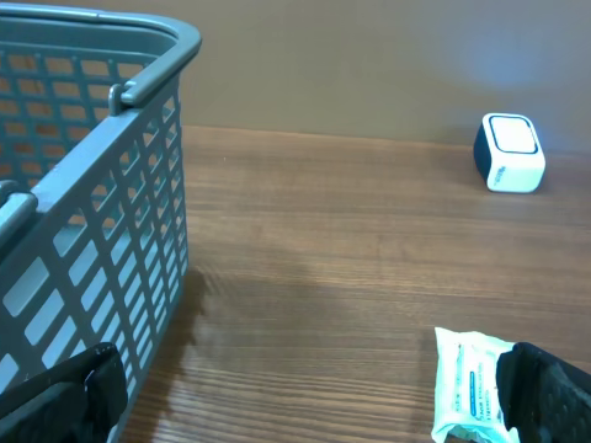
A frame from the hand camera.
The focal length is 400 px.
Query: Say which is more distant from the camera: the point at (223, 380) or the wooden table at (329, 234).
Result: The wooden table at (329, 234) is deeper.
Query: Is the grey plastic basket at (58, 211) farther from the camera than the point at (397, 23), or is it the other way around?
Result: The more distant is the point at (397, 23).
Query: Which is at less depth: the point at (447, 265) or the small white scanner at (509, 150)?
Result: The point at (447, 265) is closer.
Query: Estimate the distance between the camera and the point at (434, 275). Give it in inches.
Result: It's about 19.8 inches away.
Query: Order the point at (15, 391) and the point at (334, 52) by distance to the camera: which is closest?
Result: The point at (15, 391).
Query: Tell me if the point at (534, 229) is nearer to the camera than 10 inches. Answer yes or no.
Result: No
Query: Distance of the small white scanner at (509, 150) relative to the grey plastic basket at (58, 211)? Give it in inches.
Result: ~25.1 inches
